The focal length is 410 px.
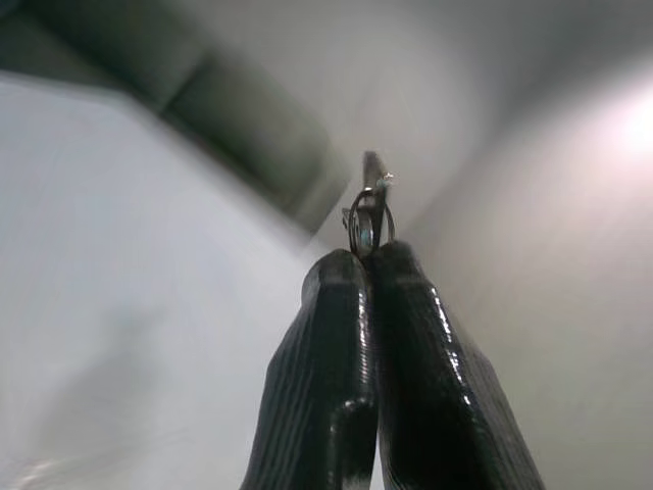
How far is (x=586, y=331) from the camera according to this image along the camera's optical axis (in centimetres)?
85.6

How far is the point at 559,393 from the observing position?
80.9 cm

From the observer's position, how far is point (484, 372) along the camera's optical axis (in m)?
0.062

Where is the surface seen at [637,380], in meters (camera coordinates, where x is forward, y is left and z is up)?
(0.731, -0.555, -0.257)

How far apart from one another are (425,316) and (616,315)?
96.4 cm

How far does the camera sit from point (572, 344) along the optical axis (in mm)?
856

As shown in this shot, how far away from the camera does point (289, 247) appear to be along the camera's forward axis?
67.6cm

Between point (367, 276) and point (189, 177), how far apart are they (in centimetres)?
65.1

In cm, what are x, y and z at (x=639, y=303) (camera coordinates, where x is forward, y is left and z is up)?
(81.0, -61.8, -13.2)

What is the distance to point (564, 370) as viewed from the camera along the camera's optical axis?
32.77 inches

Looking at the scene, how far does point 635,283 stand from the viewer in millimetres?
846

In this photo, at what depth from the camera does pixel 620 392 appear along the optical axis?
736 millimetres

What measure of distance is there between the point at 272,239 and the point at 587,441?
0.666 metres

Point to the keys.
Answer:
[367, 216]
